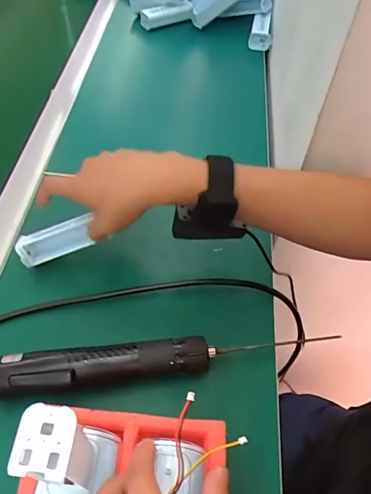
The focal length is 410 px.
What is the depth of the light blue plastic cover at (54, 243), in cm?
43.3
